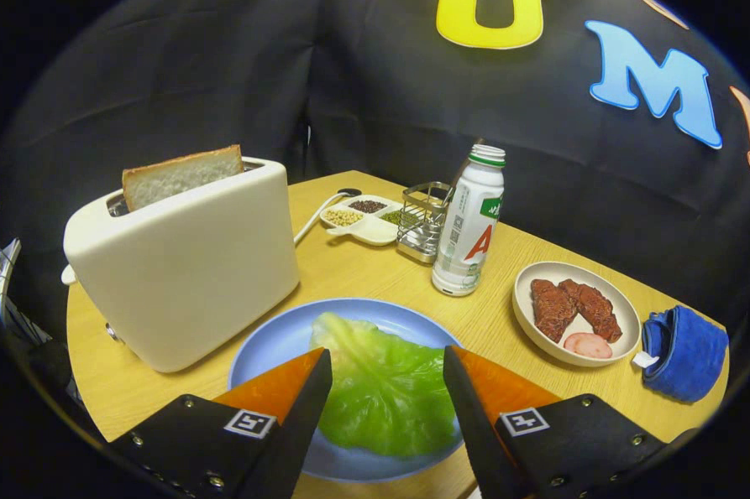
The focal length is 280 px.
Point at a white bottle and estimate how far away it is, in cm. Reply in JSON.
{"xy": [474, 208], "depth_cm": 28.9}
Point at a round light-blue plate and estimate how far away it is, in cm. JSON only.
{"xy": [275, 342], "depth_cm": 25.0}
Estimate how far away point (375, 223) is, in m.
0.502
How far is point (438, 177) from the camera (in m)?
0.688
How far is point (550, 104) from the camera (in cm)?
43.7
